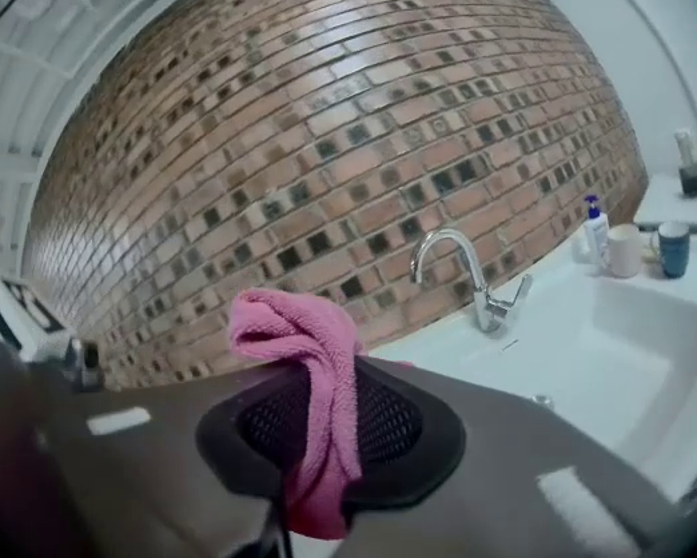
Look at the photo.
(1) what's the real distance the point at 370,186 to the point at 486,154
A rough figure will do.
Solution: About 0.30 m.
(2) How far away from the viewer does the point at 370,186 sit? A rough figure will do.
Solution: Around 0.40 m.
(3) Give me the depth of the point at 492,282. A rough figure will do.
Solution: About 0.44 m.
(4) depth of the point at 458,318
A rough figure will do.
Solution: Somewhere near 0.45 m.
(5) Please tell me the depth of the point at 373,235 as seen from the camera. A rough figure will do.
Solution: Looks like 0.42 m.
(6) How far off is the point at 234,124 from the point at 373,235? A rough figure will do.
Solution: Roughly 0.43 m in a straight line.
